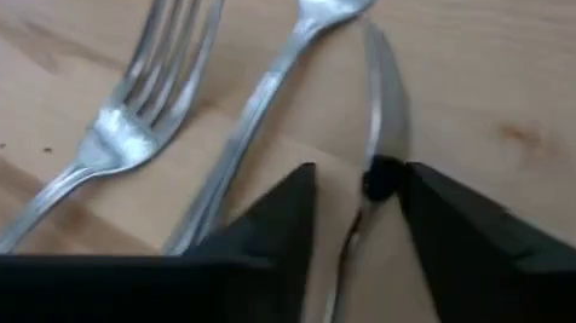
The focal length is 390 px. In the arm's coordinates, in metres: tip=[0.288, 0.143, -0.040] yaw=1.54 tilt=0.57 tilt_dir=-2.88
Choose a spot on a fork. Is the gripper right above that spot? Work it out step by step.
Fork: at (300, 45)
Going straight down, the gripper lands at: (364, 173)
Gap right in the picture ≈ -0.015 m
Gap up in the picture ≈ 0.032 m
Picture right, in the arm's axes = (cos(yaw), sin(yaw)) = (cos(1.54), sin(1.54)) = (0.031, 1.000)
Picture up, in the arm's axes = (-sin(yaw), cos(yaw)) = (-1.000, 0.031)
Move = gap right · picture right + gap up · picture up = -0.015 · (0.031, 1.000) + 0.032 · (-1.000, 0.031) = (-0.032, -0.014) m
Target = tip + move = (0.288, 0.143) + (-0.032, -0.014) = (0.256, 0.129) m
Length of the move = √((-0.032)² + (-0.014)²) = 0.035 m
Lined up (within 0.02 m)? 0.035 ≥ 0.02, so no
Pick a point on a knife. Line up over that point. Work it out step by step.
Knife: at (380, 117)
Going straight down, the gripper lands at: (364, 173)
Gap right in the picture ≈ 0.006 m
Gap up in the picture ≈ 0.013 m
Picture right, in the arm's axes = (cos(yaw), sin(yaw)) = (cos(1.54), sin(1.54)) = (0.031, 1.000)
Picture up, in the arm's axes = (-sin(yaw), cos(yaw)) = (-1.000, 0.031)
Move = gap right · picture right + gap up · picture up = 0.006 · (0.031, 1.000) + 0.013 · (-1.000, 0.031) = (-0.013, 0.006) m
Target = tip + move = (0.288, 0.143) + (-0.013, 0.006) = (0.275, 0.149) m
Length of the move = √((-0.013)² + 0.006²) = 0.014 m
Lined up before the move (within 0.02 m)? 0.014 < 0.02, so yes
